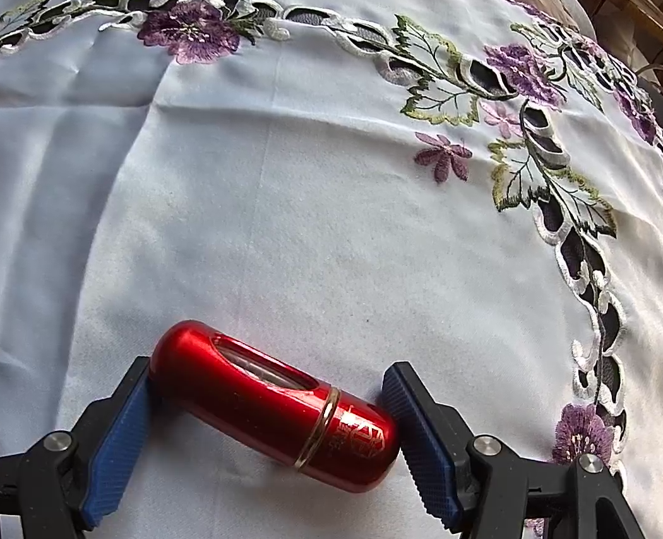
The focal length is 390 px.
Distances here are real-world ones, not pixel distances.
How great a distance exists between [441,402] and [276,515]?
2.61 inches

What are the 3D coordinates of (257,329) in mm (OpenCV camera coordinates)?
(-23, 19, 122)

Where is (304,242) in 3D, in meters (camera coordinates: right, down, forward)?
(-0.010, -0.009, 0.137)

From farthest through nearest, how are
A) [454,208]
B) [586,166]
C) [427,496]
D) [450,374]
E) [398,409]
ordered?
[586,166], [454,208], [450,374], [398,409], [427,496]

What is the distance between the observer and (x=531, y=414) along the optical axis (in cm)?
13.0

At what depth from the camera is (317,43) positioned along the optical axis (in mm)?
178

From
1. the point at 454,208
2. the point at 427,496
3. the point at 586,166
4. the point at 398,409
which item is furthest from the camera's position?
the point at 586,166

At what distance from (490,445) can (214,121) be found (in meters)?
0.149

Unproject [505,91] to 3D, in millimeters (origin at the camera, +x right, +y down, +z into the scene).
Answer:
(107, -103, 198)

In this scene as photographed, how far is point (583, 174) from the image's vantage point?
0.189m

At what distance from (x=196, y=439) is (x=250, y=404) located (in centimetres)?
2.9

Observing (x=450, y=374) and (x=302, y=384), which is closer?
(x=302, y=384)

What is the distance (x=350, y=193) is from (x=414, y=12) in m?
0.158

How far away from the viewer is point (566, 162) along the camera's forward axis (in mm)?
189

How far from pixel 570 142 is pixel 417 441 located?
0.204m

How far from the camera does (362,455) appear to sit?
0.094m

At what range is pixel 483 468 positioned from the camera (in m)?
0.072

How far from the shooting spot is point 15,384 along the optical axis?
9.3cm

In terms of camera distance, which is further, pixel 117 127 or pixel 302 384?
pixel 117 127

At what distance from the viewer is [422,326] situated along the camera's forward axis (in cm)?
13.5

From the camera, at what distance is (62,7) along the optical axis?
15.8 cm

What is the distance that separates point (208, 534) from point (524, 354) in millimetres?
130
